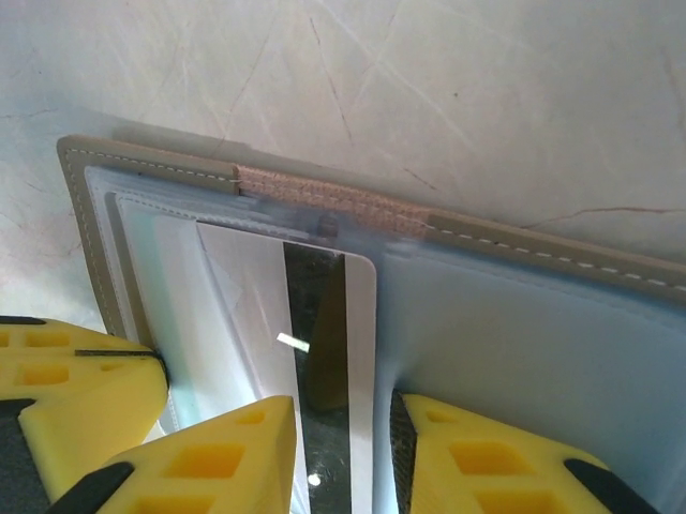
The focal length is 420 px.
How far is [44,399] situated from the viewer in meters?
0.087

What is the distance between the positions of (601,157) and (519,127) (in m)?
0.013

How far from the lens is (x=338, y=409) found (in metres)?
0.103

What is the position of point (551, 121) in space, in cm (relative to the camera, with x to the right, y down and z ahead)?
(3.2, -2.1, 6.3)

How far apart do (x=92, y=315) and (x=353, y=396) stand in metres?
0.115

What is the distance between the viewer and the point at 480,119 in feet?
0.222

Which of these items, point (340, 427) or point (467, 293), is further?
point (340, 427)

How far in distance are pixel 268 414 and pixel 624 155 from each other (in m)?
0.073

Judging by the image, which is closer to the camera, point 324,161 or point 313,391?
point 324,161

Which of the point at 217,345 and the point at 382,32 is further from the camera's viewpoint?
the point at 217,345

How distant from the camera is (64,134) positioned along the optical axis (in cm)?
12.3

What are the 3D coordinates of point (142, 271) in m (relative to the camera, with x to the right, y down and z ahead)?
(-0.055, 0.004, 0.119)

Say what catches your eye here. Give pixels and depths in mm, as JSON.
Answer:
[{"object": "striped card", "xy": [322, 342], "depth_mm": 97}]

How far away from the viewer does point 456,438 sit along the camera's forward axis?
0.070 m

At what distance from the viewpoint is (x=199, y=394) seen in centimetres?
12.8

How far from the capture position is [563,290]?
0.230 feet

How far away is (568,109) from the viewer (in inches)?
2.42

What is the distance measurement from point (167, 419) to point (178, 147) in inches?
3.69
